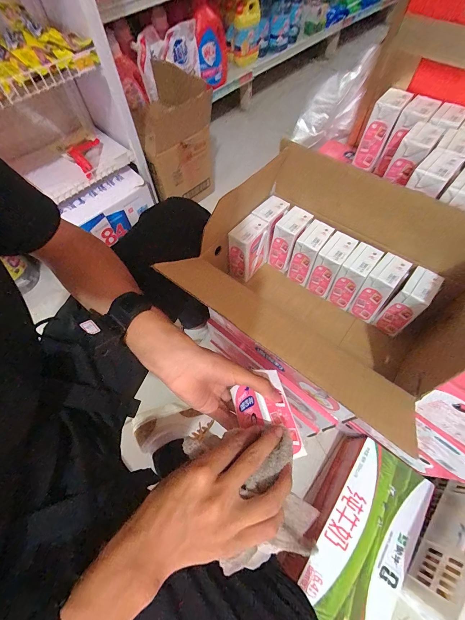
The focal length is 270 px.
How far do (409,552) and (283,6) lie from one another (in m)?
2.24

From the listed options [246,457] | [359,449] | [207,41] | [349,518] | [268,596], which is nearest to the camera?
[246,457]

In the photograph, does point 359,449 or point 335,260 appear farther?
point 359,449

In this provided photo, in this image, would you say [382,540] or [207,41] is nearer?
[382,540]

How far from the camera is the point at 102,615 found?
0.684ft

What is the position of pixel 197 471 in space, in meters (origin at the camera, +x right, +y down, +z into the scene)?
(-0.031, 0.144, 0.237)

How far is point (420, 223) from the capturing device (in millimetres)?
382

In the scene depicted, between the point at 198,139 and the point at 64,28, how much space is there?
462 mm

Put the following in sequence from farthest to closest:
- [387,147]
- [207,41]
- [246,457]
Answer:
[207,41]
[387,147]
[246,457]

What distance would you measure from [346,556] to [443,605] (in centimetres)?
14.8

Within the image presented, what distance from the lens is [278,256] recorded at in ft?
1.70

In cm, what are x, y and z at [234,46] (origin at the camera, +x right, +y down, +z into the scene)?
(0.8, -133.5, 134.7)

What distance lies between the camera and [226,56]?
4.371 ft

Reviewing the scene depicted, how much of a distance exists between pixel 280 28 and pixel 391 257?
1.82 metres

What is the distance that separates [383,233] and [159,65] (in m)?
1.12

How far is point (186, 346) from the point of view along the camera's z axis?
1.027ft

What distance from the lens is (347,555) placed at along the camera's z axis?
0.51m

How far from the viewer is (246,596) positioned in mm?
359

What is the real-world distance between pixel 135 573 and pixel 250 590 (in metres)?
0.24

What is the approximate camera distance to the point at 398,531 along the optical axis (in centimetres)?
52.8

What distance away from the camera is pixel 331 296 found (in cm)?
50.0

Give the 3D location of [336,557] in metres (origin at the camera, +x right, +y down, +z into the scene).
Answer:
(0.199, 0.476, 0.509)

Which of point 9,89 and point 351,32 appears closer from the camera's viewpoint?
point 9,89
